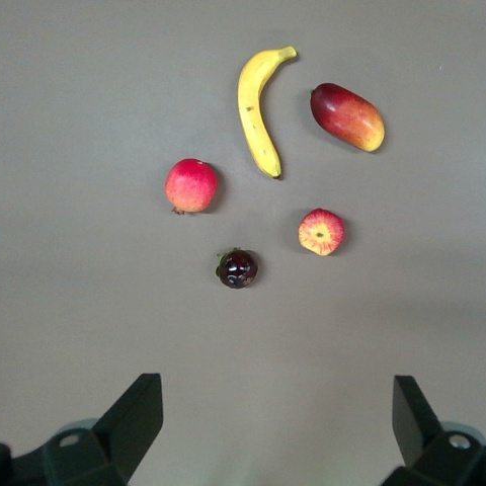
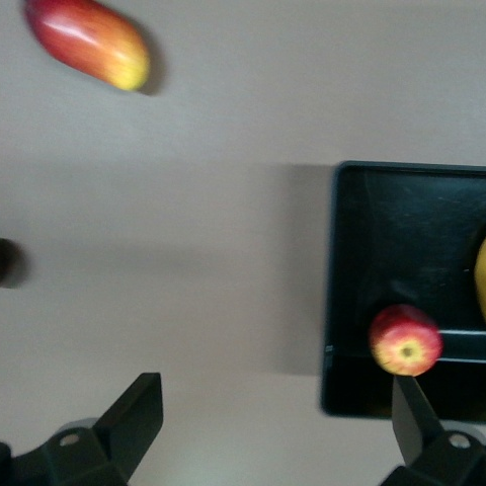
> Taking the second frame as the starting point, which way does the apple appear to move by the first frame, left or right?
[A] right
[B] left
B
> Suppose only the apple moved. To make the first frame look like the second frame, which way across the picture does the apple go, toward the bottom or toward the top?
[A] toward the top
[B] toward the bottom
B
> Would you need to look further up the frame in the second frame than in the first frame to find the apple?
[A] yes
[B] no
B
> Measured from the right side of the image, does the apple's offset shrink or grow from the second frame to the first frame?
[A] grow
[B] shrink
A
